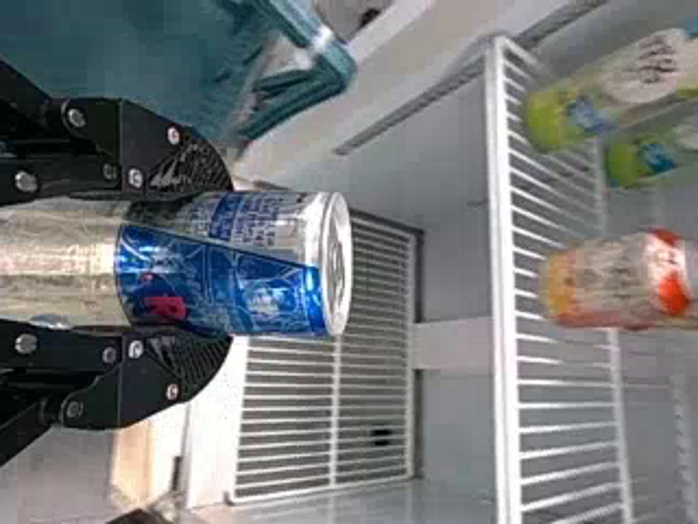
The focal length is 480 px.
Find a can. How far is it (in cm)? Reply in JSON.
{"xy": [225, 263], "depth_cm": 15.3}
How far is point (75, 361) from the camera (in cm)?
11.6
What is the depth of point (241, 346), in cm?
69.5
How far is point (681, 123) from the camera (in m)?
0.442
